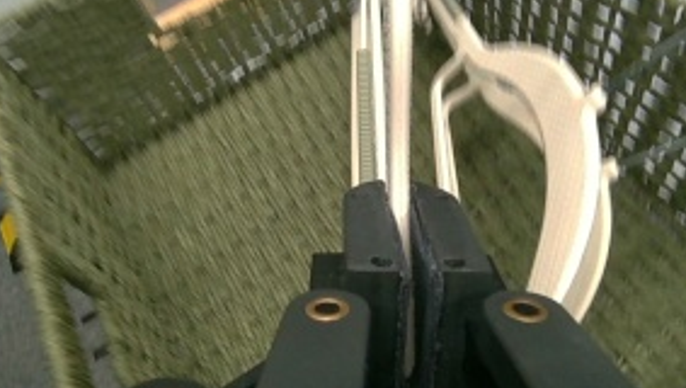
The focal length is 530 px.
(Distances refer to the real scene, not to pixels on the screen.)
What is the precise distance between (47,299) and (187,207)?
0.151 metres

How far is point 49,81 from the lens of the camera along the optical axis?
30.3 centimetres

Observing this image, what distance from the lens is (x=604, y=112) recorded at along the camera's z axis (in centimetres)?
26.5

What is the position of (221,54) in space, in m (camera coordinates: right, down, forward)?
(-0.081, -0.093, 0.350)

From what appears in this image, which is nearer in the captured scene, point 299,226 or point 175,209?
point 299,226

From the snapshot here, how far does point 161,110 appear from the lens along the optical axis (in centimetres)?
35.4

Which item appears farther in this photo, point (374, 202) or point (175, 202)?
point (175, 202)

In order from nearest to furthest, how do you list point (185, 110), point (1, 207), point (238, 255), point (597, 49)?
point (597, 49)
point (238, 255)
point (185, 110)
point (1, 207)

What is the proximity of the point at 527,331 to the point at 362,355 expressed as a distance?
22 mm

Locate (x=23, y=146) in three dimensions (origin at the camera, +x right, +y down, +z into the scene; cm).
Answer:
(-14.8, -2.2, 24.1)

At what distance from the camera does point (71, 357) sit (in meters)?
0.175

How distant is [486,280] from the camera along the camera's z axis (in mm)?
79

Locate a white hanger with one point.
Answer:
(398, 52)

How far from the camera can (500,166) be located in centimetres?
30.2

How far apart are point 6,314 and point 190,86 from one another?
3.208 feet

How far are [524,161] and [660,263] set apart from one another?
86 millimetres

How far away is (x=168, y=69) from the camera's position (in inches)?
13.25

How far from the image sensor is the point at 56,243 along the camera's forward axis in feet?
0.714
